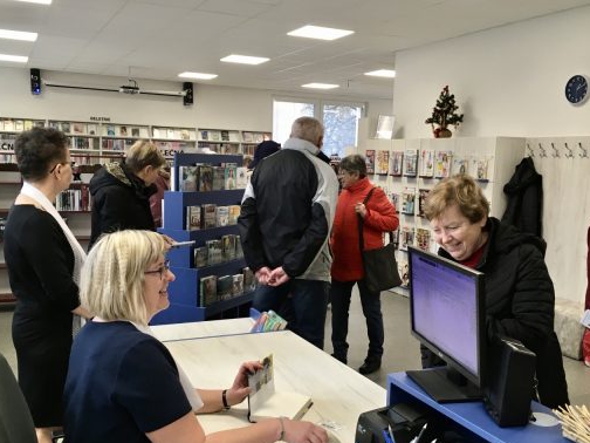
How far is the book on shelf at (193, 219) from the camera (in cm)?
385.7
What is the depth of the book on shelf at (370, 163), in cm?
744.9
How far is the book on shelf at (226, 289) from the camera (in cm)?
410.4
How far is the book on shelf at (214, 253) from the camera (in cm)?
402.3
